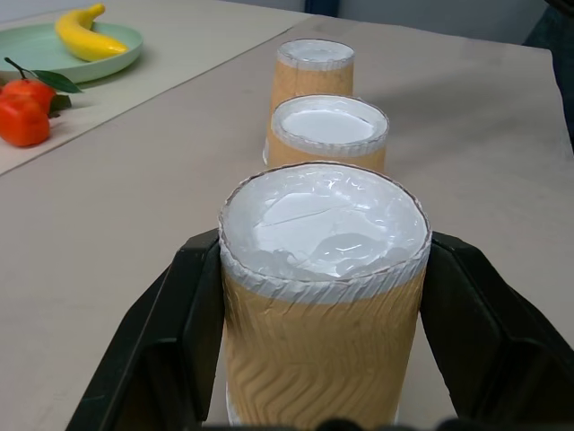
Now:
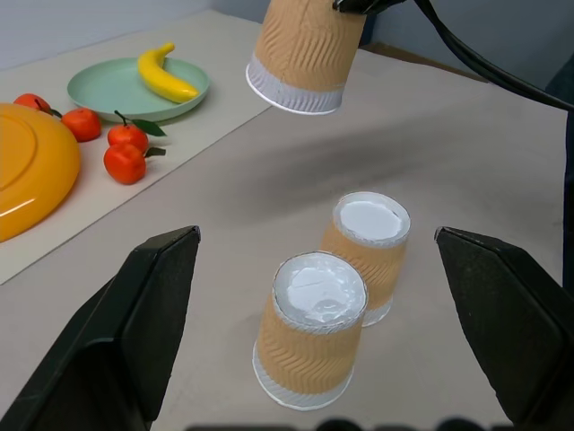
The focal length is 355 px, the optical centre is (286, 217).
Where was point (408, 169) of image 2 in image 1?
hidden
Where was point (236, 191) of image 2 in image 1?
[168, 147]
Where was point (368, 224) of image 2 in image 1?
[324, 129]
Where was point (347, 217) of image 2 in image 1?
[292, 125]
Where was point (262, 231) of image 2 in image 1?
[198, 187]
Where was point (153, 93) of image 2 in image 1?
[77, 57]
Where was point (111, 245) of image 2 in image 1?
out of view
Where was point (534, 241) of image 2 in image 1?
[543, 177]
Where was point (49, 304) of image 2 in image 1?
out of view
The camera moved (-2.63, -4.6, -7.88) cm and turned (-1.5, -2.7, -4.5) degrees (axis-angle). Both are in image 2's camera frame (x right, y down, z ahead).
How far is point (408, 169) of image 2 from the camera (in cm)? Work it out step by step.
Same point in image 1: hidden, so can't triangulate
Estimated depth: about 42.4 cm
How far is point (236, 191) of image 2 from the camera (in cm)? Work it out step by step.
Same point in image 1: (168, 147)
Lens distortion: small
Corrected for the turn = (168, 147) rotated by (1.5, 2.7, 4.5) degrees = (192, 130)
Parallax in y = 130 - 191 = -61 px
Pixels from centre = 130 - 217 = -87 px
Depth = (focal length * move down - pixels from centre * move ahead) / parallax = (355 * (-4.6) - (-87) * (-7.88)) / (-61) = (-1633 - 685.56) / (-61) = -2318.56 / (-61) = 38.0 cm
